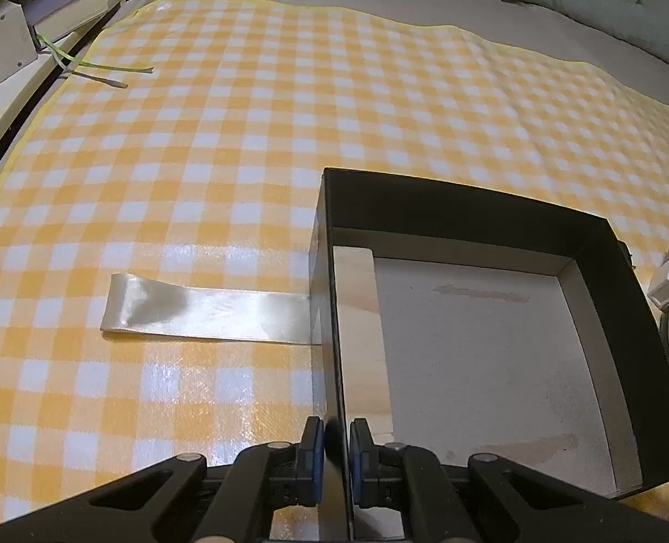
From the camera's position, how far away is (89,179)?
265 millimetres

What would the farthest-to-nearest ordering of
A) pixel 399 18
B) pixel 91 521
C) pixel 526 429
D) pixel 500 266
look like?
pixel 399 18
pixel 500 266
pixel 526 429
pixel 91 521

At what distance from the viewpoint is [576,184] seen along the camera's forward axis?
14.47 inches

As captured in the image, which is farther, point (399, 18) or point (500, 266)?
point (399, 18)

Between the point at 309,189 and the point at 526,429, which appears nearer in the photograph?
the point at 526,429

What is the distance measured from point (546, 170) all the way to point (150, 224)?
36.2 cm

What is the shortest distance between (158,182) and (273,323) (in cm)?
14.0

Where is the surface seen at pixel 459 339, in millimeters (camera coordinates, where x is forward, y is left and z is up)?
(240, -76, -40)

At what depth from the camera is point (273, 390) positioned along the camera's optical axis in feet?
0.667

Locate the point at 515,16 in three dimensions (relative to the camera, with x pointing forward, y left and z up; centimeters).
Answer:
(66.8, -35.9, 53.6)

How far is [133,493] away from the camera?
70 millimetres

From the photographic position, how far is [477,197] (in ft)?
0.745

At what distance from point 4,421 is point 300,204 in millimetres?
233

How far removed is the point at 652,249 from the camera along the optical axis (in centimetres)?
33.2

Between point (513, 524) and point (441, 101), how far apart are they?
1.418 ft

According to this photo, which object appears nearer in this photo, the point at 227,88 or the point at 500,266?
the point at 500,266

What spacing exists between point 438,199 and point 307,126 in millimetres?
163

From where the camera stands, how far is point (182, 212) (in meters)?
0.261

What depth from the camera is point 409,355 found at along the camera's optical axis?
0.747 ft

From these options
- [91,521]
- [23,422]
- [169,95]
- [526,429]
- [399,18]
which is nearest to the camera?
[91,521]

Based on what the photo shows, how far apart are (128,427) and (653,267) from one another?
0.450m

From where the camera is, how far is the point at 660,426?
167mm

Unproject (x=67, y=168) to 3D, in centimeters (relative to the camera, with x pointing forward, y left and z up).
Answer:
(26.9, 20.8, 8.9)
